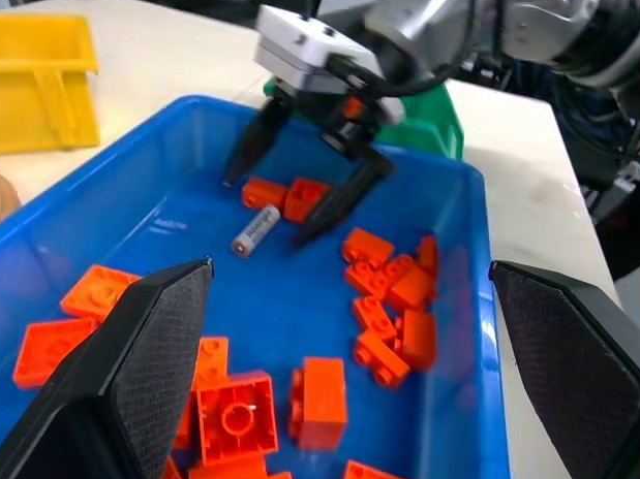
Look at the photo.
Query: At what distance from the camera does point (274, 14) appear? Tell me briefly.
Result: Around 20.5 cm.
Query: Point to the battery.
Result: (256, 230)
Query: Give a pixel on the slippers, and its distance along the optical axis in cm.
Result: I don't see the slippers anywhere in the frame.
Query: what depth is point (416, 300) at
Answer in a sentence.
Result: That's 24.5 cm.
